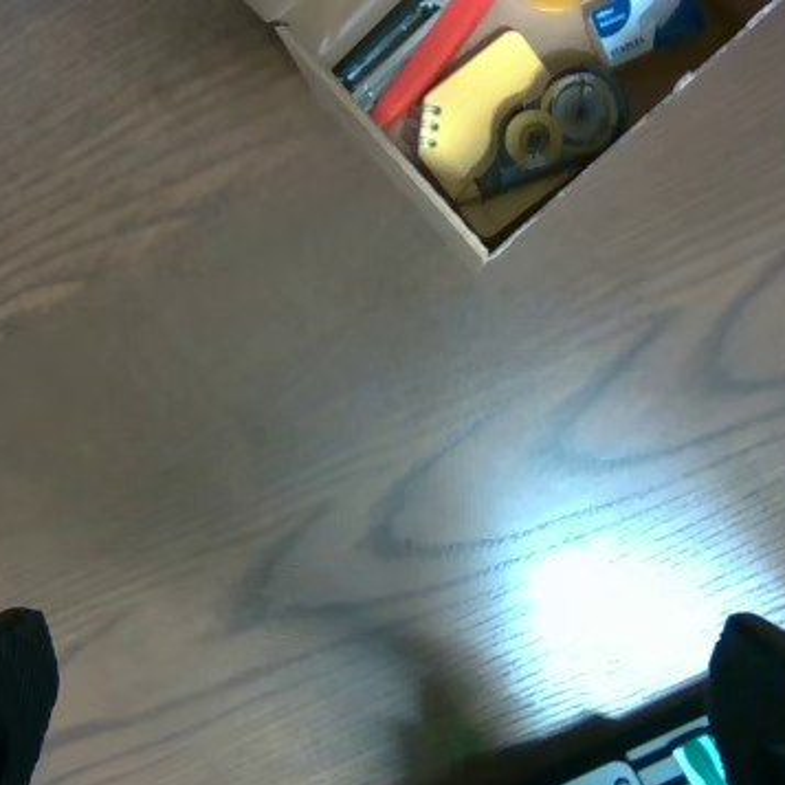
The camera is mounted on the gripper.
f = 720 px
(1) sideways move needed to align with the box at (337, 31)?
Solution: left by 1.9 cm
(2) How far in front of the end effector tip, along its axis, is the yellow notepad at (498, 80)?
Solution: 33.7 cm
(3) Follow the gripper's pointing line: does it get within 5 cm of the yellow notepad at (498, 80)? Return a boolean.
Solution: false
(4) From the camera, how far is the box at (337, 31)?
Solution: 36.7 cm
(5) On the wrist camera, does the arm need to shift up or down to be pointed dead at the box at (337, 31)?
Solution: up
